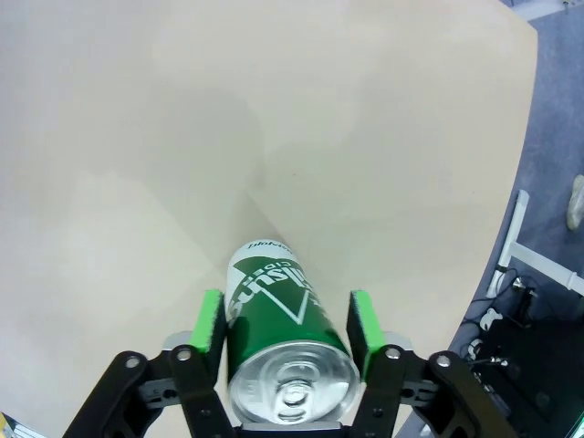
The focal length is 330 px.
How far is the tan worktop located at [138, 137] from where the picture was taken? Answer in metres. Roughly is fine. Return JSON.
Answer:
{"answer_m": 0.21}
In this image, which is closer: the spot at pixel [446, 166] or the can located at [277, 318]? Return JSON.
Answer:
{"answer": "can located at [277, 318]"}
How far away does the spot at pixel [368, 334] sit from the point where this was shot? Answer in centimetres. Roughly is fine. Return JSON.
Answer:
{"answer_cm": 11}
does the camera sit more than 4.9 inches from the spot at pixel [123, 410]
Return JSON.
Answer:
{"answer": false}
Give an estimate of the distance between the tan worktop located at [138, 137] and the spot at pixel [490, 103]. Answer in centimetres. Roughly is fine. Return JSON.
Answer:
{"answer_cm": 28}
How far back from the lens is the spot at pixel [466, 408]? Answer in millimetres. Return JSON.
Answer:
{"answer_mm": 74}
